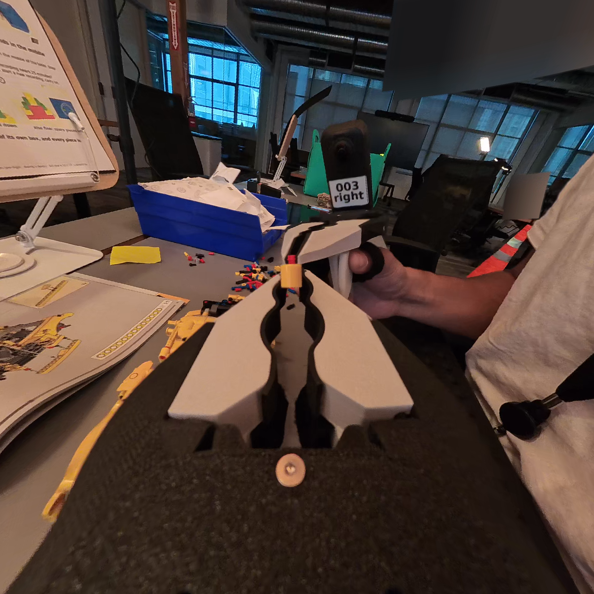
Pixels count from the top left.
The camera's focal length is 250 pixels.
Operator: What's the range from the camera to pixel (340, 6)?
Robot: roughly 402 cm
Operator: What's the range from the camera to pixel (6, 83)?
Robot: roughly 30 cm
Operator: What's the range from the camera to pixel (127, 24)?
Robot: roughly 393 cm
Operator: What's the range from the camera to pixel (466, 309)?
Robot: roughly 31 cm
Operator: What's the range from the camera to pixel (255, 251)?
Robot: roughly 52 cm
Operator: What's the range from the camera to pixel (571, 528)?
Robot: roughly 17 cm
